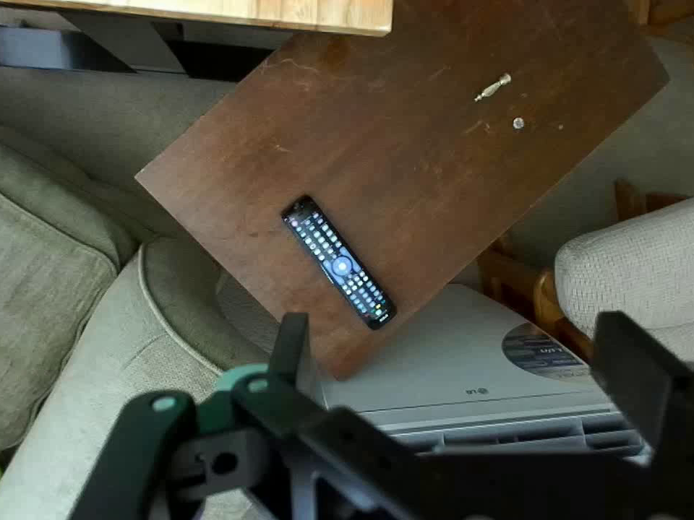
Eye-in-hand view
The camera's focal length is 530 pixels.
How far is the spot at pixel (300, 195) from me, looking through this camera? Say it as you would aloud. Seventy-one centimetres
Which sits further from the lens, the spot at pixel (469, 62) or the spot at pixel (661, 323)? The spot at pixel (661, 323)
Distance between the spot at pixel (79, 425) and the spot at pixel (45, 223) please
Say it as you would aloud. Thirty-three centimetres
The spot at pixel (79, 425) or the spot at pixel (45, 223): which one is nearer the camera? The spot at pixel (79, 425)
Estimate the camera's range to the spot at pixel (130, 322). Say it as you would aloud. Sixty-nine centimetres
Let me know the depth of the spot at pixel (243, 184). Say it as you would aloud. Seventy centimetres
